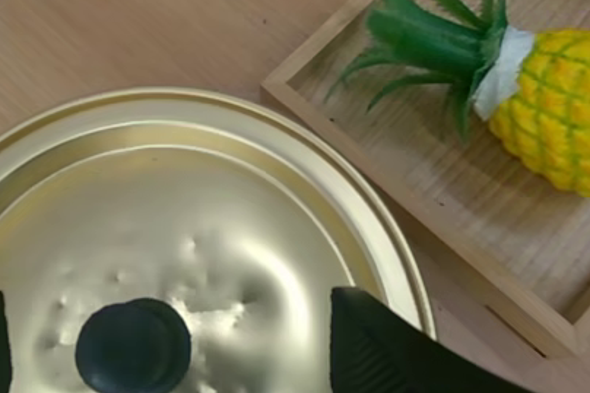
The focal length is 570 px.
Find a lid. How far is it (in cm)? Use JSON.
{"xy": [187, 202], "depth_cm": 18.2}
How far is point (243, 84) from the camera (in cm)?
27.4
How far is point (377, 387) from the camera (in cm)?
8.6
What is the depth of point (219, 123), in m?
0.187
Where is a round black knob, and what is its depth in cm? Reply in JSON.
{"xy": [133, 345], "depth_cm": 14.1}
